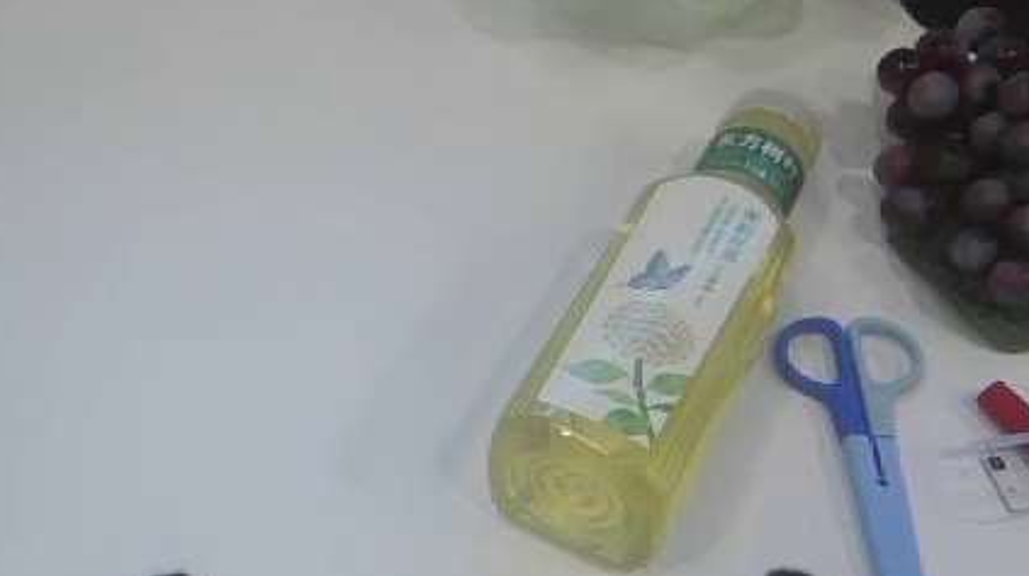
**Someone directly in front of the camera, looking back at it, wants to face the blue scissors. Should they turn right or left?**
Left.

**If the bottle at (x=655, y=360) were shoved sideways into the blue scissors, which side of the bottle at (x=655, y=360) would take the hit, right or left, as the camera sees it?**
Right.

